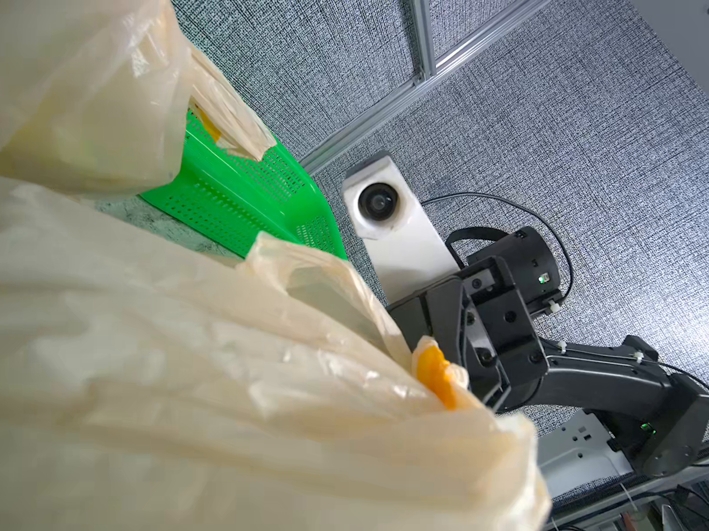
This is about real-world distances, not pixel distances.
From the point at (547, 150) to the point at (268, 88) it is 65 cm.
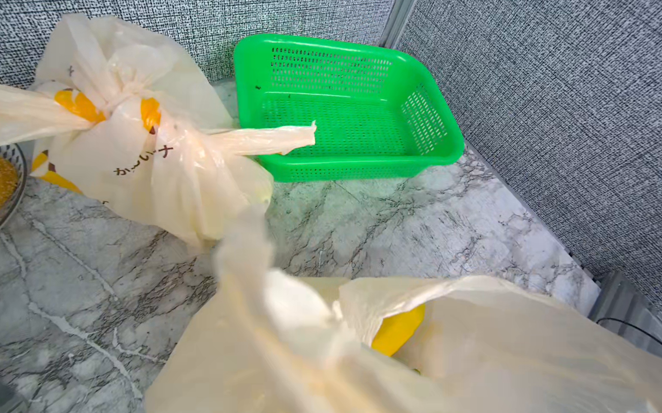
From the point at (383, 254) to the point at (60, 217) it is 43 cm.
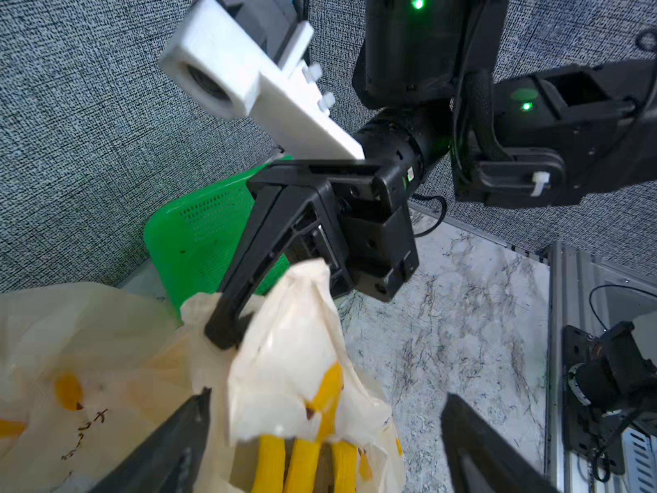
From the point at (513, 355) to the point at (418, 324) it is 16 cm.
